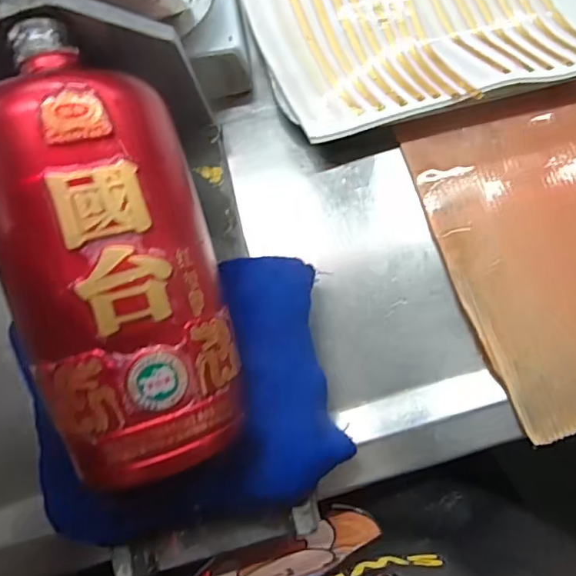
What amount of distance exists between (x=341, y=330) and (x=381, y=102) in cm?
14.0

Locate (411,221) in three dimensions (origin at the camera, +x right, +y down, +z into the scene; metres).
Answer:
(0.079, -0.042, 0.334)

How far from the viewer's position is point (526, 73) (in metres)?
0.311

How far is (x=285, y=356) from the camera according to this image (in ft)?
0.926

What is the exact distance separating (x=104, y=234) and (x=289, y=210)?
155mm

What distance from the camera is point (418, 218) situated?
33.3cm

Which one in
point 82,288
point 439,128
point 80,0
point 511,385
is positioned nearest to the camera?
point 82,288

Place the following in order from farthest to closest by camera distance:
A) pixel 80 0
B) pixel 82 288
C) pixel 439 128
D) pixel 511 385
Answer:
pixel 439 128 > pixel 511 385 > pixel 80 0 > pixel 82 288

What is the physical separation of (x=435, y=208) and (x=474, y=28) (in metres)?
0.124

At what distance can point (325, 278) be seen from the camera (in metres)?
0.336

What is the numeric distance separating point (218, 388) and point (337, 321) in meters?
0.118

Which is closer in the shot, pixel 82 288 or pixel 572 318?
pixel 82 288

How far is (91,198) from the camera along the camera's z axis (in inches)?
8.17

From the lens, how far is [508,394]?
306 millimetres

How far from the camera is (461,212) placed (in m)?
0.329

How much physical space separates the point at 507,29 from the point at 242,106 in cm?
17.9

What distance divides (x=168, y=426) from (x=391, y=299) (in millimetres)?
161

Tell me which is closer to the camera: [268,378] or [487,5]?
[268,378]

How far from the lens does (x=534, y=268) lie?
0.324m

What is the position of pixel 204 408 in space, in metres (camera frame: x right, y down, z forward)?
(-0.032, 0.049, 0.228)

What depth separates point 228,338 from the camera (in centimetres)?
24.3

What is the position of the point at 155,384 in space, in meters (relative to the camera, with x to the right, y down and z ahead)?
(-0.049, 0.037, 0.217)

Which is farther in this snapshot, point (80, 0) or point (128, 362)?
point (80, 0)
